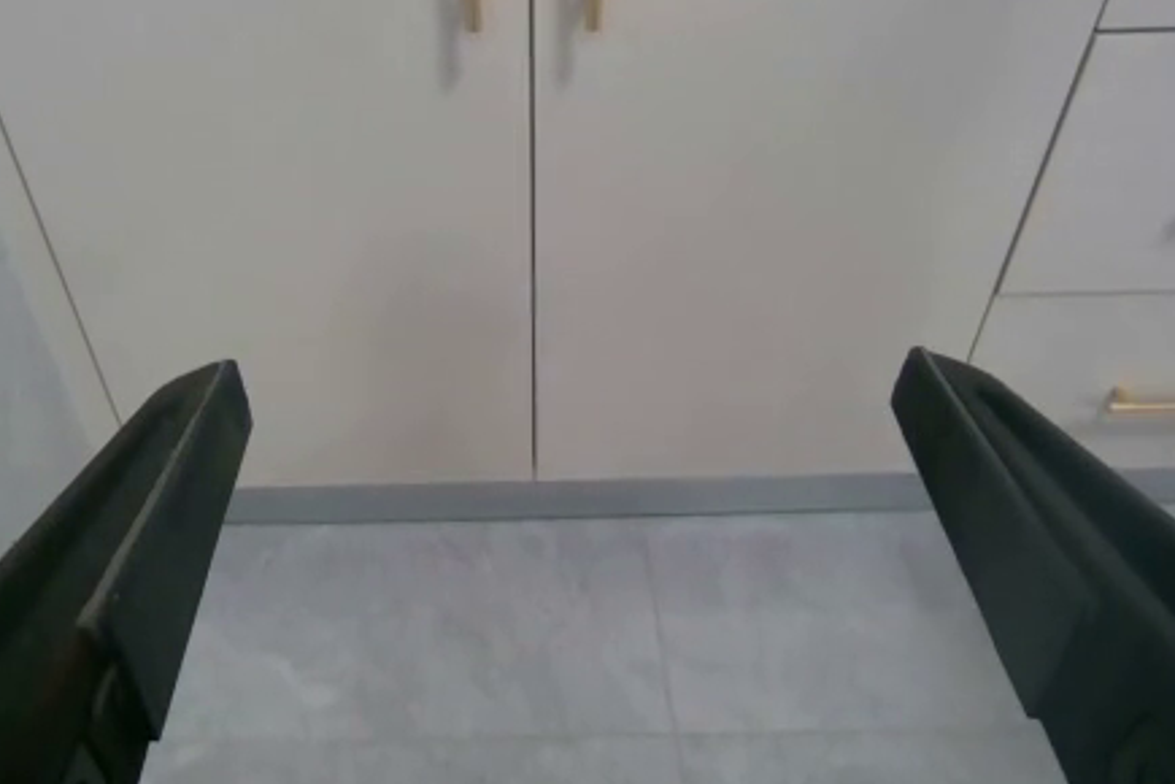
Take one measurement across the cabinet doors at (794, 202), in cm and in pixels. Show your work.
Physical size ~ 39.8 cm
Edges: (536, 202), (1019, 202)
Apparent size = 1019 - 536 = 483 px
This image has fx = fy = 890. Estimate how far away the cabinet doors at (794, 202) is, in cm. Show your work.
Depth = focal length * physical size / apparent size = 890 * 39.8 / 483 = 73.3 cm
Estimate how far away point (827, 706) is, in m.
0.845
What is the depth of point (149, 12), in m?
0.616
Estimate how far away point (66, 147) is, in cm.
68.1
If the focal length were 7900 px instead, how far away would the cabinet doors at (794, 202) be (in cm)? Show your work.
Depth = focal length * physical size / apparent size = 7900 * 39.8 / 483 = 651.0 cm
